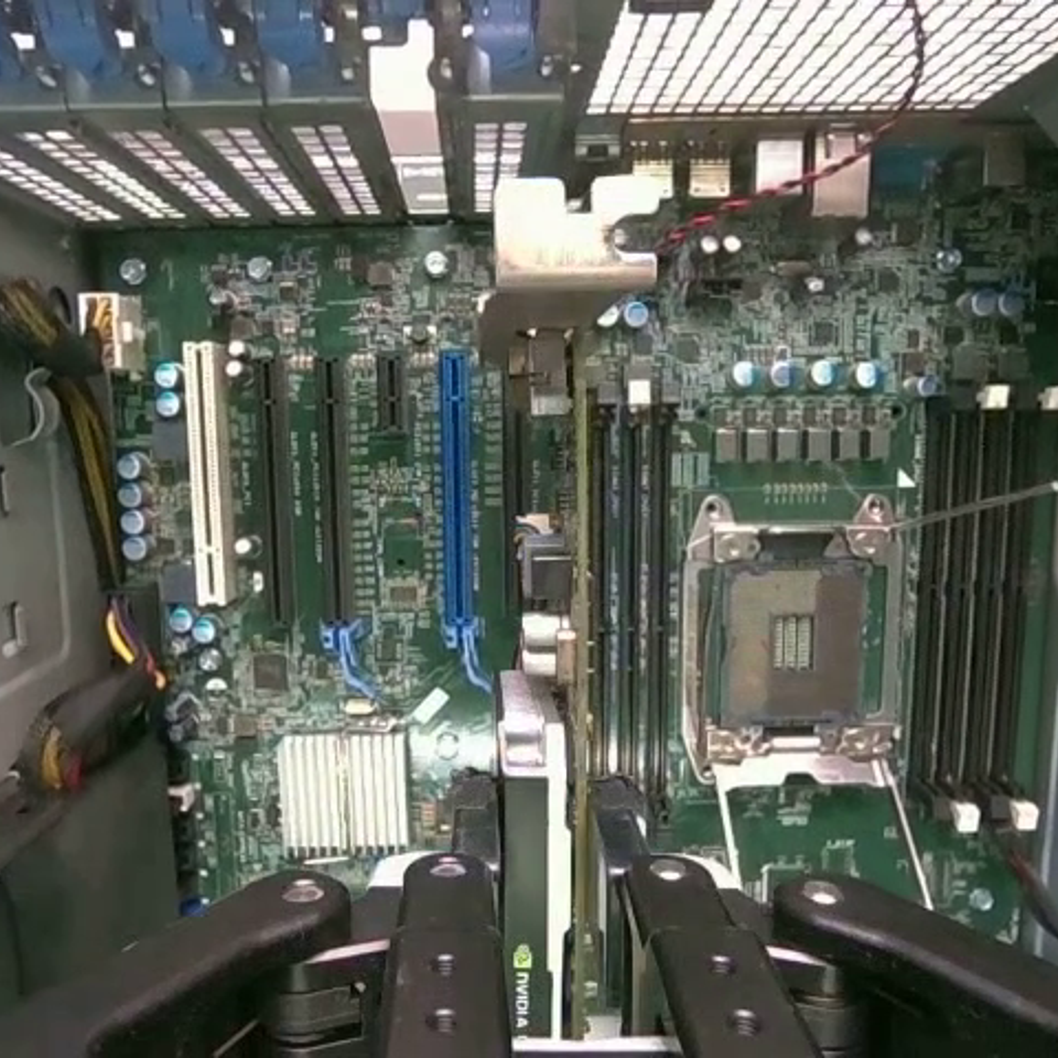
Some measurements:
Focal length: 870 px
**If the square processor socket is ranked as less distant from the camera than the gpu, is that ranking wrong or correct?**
wrong

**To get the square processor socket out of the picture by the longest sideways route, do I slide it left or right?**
left

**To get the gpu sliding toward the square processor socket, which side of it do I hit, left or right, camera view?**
left

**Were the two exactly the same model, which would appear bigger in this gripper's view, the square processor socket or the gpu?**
the gpu

